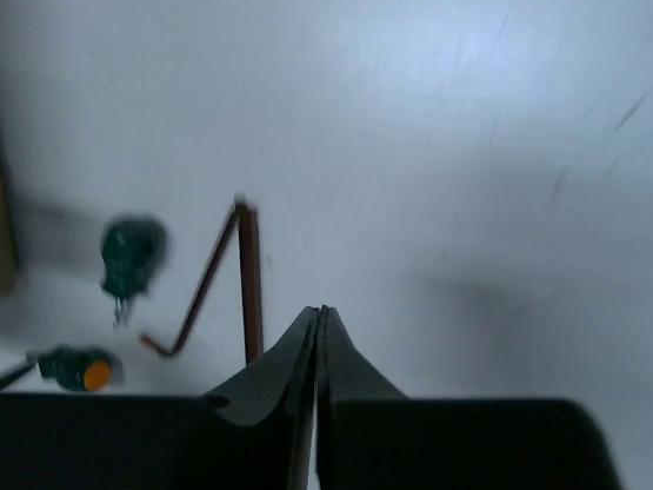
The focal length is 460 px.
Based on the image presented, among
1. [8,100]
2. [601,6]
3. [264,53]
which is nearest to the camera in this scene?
[601,6]

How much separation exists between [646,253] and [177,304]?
291mm

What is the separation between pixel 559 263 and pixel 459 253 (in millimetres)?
51

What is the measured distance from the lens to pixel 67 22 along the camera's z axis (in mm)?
308

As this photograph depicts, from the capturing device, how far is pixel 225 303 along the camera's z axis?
0.317 meters

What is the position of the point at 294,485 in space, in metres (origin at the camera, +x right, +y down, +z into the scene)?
(-0.005, 0.038, 0.071)

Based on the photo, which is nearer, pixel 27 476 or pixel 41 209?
pixel 27 476

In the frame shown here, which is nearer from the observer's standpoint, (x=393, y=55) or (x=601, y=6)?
(x=601, y=6)

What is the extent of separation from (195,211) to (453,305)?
175 mm

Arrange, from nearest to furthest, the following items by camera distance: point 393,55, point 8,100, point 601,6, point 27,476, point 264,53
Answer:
point 27,476 → point 601,6 → point 393,55 → point 264,53 → point 8,100

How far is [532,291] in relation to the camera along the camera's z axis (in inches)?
9.55

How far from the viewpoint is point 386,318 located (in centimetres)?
27.7

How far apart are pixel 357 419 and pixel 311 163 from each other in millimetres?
246

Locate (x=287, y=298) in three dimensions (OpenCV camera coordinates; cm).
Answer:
(-2.5, 3.5, 29.8)

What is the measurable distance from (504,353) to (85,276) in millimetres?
308

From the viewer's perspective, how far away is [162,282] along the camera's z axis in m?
0.332

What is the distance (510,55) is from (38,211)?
0.346 meters

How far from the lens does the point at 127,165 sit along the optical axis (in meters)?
0.318

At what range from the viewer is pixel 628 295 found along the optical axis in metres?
0.226

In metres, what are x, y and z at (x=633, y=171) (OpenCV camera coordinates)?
(0.145, -0.035, 0.214)

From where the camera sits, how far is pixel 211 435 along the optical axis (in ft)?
0.127

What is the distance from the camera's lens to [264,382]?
0.085 metres
